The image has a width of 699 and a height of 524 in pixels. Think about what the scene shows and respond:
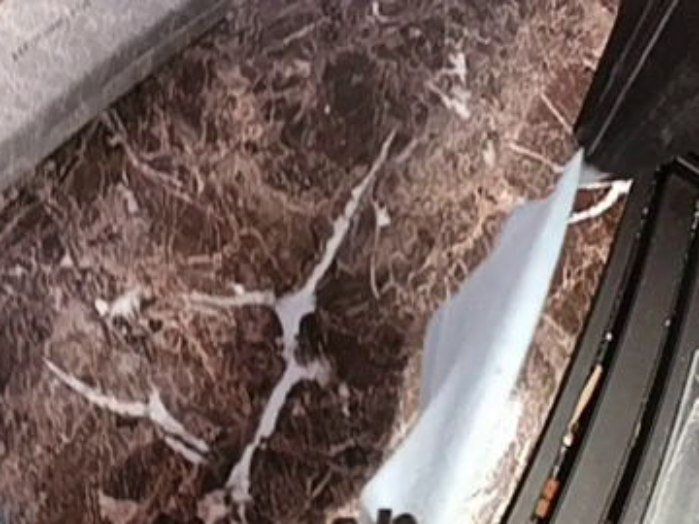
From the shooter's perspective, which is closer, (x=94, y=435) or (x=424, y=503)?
(x=424, y=503)

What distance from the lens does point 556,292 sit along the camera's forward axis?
0.946ft

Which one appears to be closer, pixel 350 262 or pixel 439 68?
pixel 350 262

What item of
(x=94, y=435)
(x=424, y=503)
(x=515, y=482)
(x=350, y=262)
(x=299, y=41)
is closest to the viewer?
(x=424, y=503)

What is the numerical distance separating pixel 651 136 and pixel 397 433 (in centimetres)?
16.0

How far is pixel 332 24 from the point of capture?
331 mm

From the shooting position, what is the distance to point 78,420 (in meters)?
0.230

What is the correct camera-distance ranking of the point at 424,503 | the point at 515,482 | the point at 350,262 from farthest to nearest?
the point at 350,262
the point at 515,482
the point at 424,503

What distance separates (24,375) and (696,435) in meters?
0.281

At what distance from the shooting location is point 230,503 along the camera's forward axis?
9.00 inches

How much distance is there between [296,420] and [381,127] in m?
0.142

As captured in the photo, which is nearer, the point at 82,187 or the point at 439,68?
the point at 82,187

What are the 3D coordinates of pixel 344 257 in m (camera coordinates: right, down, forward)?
(-0.002, -0.002, 0.277)

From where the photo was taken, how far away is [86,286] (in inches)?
9.89

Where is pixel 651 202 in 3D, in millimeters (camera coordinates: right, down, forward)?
(158, -29, 325)

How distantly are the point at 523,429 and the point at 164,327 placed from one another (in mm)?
148

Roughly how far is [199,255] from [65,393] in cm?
7.7

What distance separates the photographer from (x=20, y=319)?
240 millimetres

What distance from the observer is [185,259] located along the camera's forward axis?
0.866 ft

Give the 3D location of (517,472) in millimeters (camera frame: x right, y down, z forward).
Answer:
(66, 84, 251)

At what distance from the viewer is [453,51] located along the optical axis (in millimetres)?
338

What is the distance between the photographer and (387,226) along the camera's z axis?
287mm

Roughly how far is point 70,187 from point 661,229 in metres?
0.281
